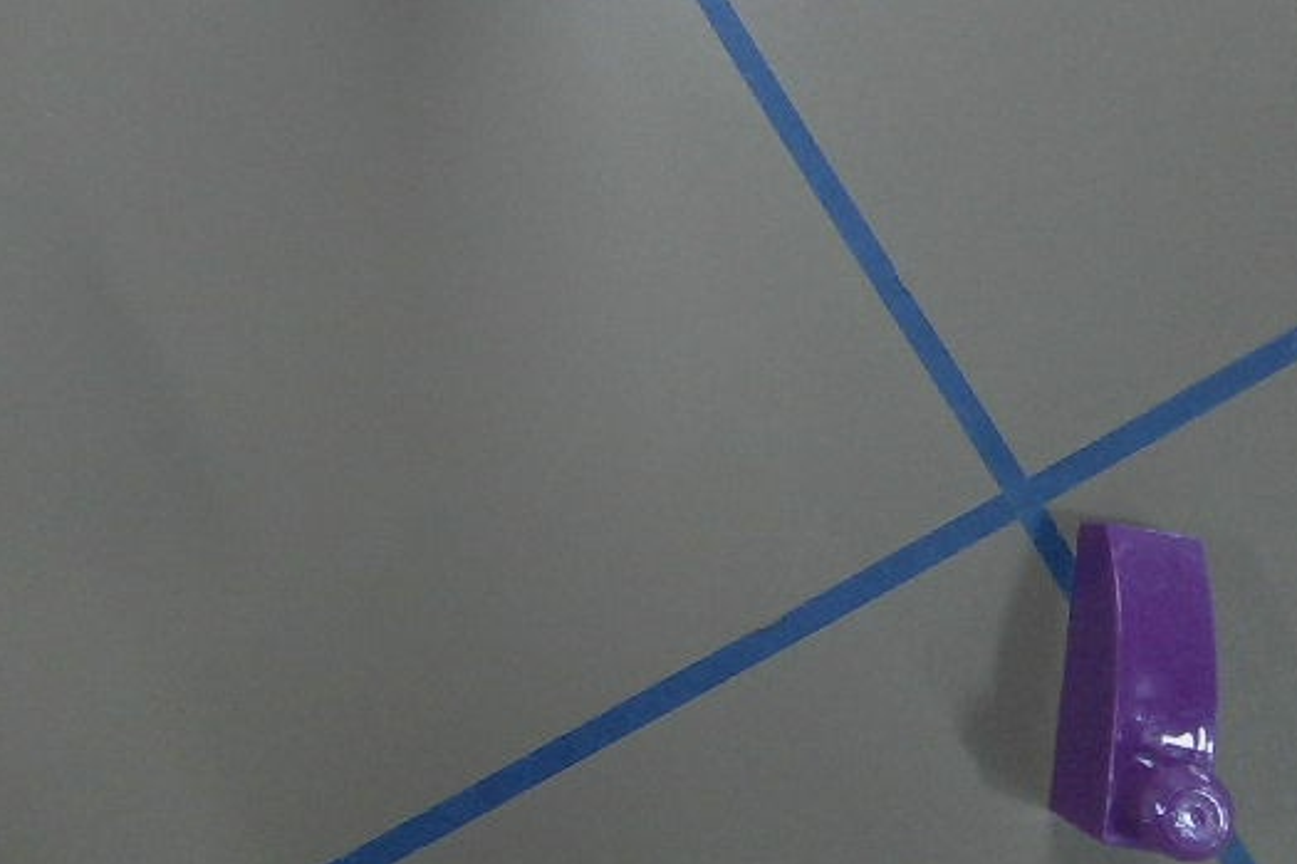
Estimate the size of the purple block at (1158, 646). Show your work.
True size ≈ 9.3 cm
Edge pixels: (1138, 846), (1170, 536)
Apparent size = √((1170 - 1138)² + (846 - 536)²) = 312 px
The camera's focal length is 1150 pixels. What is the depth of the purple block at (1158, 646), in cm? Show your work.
Depth = focal length × true size / apparent size = 1150 × 9.3 / 312 = 34.3 cm
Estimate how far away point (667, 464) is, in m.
0.396
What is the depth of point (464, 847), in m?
0.380
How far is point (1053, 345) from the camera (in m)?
0.398
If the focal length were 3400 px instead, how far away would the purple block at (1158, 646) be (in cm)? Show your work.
Depth = focal length × true size / apparent size = 3400 × 9.3 / 312 = 101.3 cm
